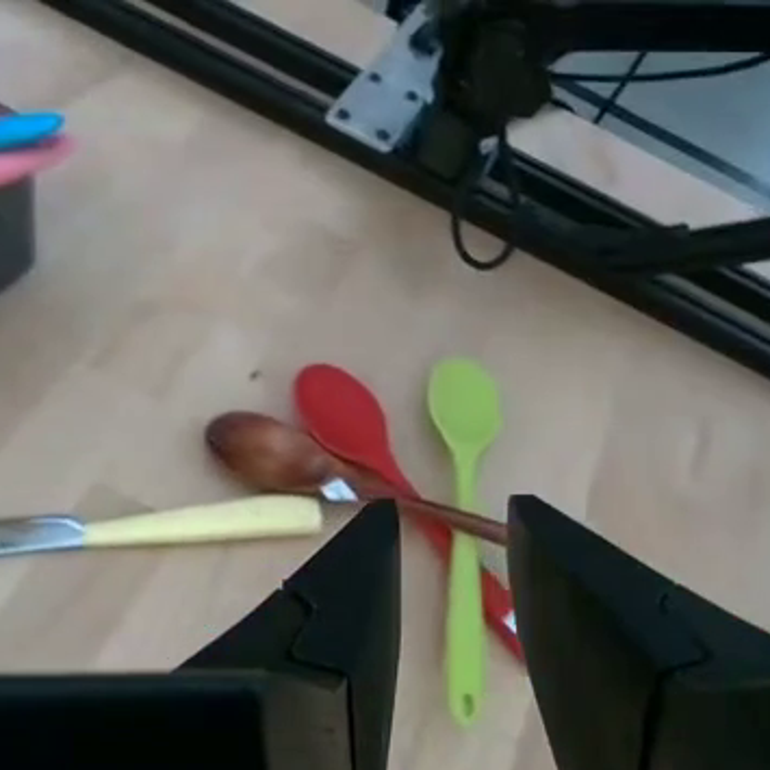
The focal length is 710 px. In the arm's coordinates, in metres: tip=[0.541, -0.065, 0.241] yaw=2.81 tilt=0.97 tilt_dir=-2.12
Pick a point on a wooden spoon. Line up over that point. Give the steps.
Wooden spoon: pixel (274, 452)
Where the gripper would land: (244, 738)
Offset right in the image: about -0.001 m
Offset up in the image: about 0.129 m
Image right, in the arm's axes = (cos(yaw), sin(yaw)) = (cos(2.81), sin(2.81)) = (-0.946, 0.326)
Image up, in the arm's axes = (-sin(yaw), cos(yaw)) = (-0.326, -0.946)
Move = offset right * image right + offset up * image up = -0.001 * (-0.946, 0.326) + 0.129 * (-0.326, -0.946) = (-0.041, -0.122) m
Target = tip + move = (0.541, -0.065) + (-0.041, -0.122) = (0.500, -0.187) m
Distance to move = sqrt((-0.041)^2 + (-0.122)^2) = 0.129 m
Already lined up (within 0.02 m)? 0.129 >= 0.02, so no
